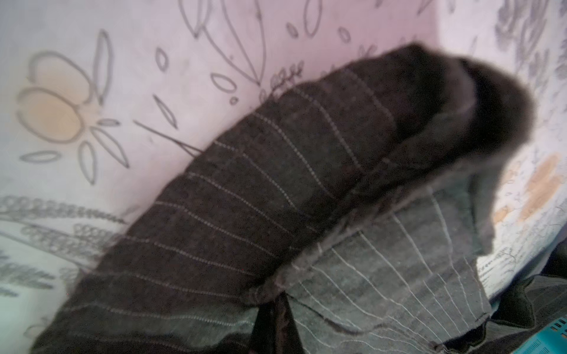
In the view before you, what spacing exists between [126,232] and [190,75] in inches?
1.79

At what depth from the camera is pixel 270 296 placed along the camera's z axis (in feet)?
0.255

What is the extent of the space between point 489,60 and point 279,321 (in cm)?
11.8

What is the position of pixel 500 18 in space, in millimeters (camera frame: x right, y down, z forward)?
(76, -53, 68)

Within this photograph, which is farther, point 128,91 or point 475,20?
point 475,20

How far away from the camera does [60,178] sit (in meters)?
0.047

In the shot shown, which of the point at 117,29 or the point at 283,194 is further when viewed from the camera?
the point at 283,194

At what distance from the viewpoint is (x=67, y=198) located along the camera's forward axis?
0.161 ft

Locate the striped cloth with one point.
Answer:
[245,199]

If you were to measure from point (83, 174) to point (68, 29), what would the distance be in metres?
0.028

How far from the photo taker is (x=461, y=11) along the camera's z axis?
2.41 inches

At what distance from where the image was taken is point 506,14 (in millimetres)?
68

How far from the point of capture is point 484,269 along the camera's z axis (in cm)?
19.4

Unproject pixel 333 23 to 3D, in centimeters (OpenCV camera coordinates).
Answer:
(1.5, -3.9, 5.1)

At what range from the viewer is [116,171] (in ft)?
0.165

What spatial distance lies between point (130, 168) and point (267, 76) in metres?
0.042

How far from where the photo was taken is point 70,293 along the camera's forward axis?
0.198ft
